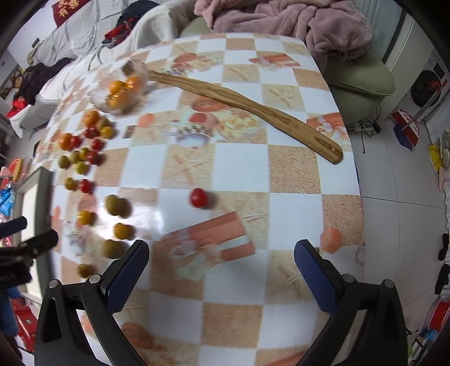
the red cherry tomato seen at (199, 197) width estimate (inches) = 0.8
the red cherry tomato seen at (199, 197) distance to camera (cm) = 18.1
